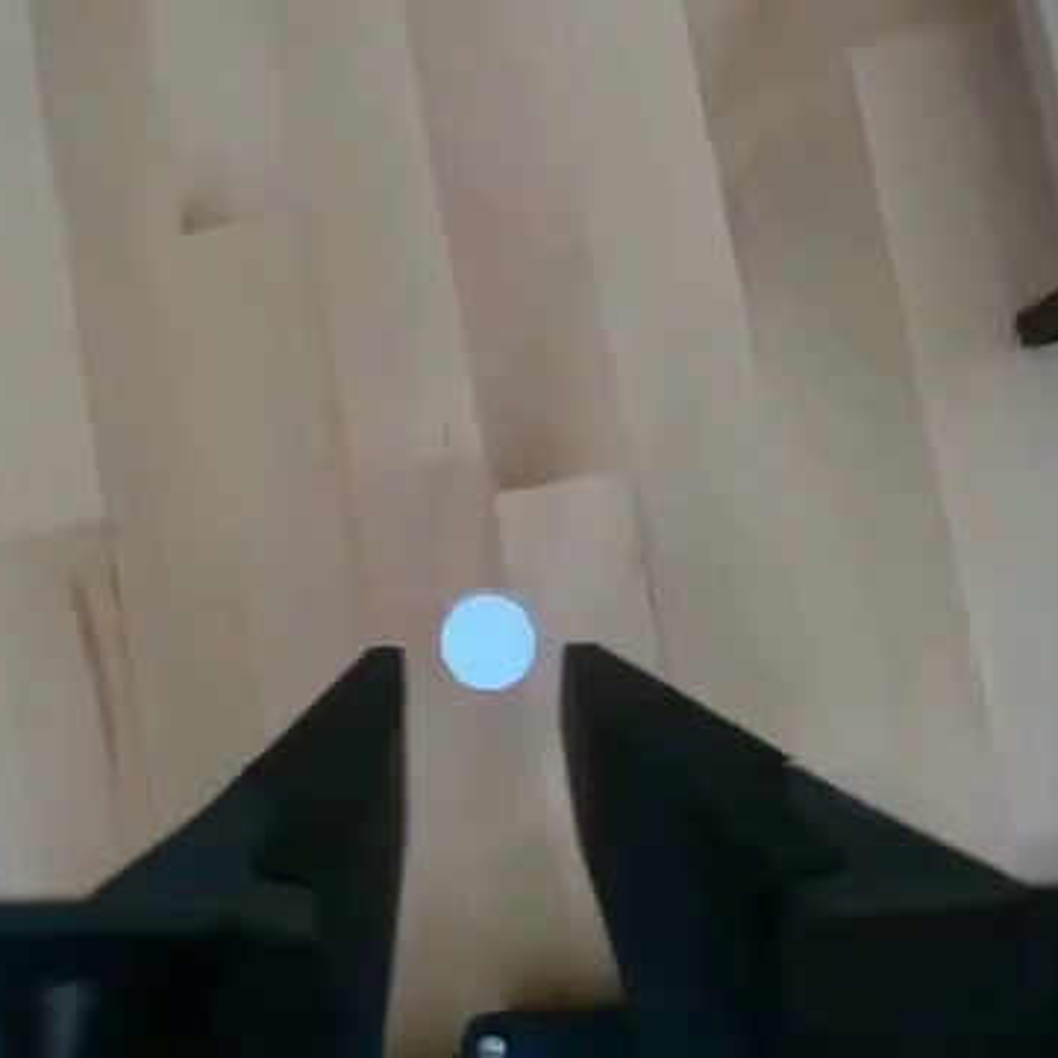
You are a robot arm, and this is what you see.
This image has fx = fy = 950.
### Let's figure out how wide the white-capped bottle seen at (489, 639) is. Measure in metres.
Best guess: 0.026m.

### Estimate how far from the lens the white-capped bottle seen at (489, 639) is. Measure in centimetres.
Approximately 26.3cm.

